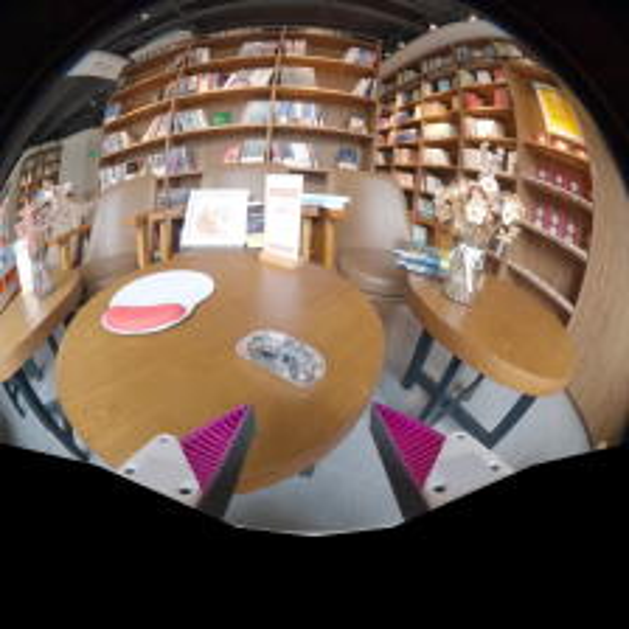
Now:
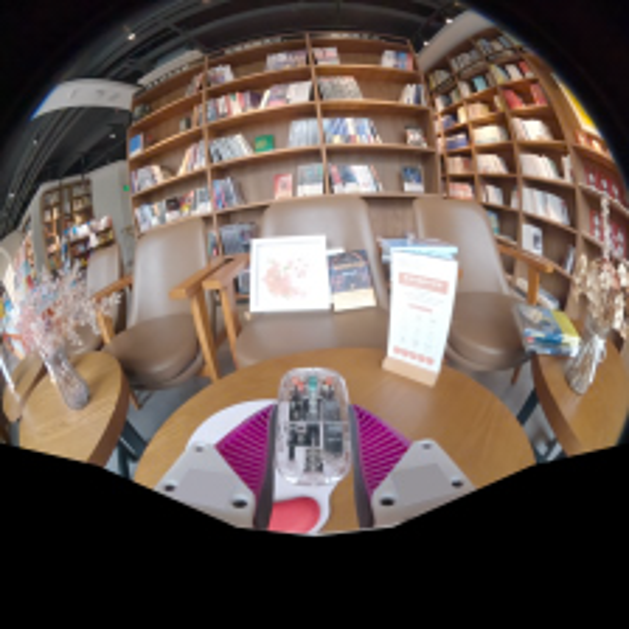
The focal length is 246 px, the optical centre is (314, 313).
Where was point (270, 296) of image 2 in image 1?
[199, 234]
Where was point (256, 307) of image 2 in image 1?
[186, 241]
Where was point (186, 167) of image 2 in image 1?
[150, 134]
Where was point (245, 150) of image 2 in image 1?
[203, 123]
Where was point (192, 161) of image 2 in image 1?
[156, 130]
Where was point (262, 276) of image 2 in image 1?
[194, 219]
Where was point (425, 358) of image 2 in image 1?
[287, 248]
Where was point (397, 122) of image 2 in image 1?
[345, 110]
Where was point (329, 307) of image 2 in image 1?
[243, 244]
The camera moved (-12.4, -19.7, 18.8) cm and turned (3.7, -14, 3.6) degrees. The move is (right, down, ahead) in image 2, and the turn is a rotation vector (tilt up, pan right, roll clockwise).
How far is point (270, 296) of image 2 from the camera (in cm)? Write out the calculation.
Same point in image 1: (199, 234)
Lens distortion: too large to triangulate
Estimated depth ≈ 92.5 cm
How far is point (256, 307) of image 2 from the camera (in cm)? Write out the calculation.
Same point in image 1: (186, 241)
Lens distortion: too large to triangulate
Estimated depth ≈ 91.3 cm
